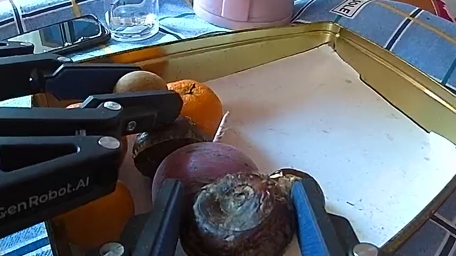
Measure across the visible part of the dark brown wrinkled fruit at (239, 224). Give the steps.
Actual span ≈ 3.8 cm
Edges: (185, 213), (293, 235)
Span in pixels = sqrt((293 - 185)^2 + (235 - 213)^2) = 110 px
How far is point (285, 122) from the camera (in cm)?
25.3
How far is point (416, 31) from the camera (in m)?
0.352
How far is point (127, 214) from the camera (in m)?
0.144
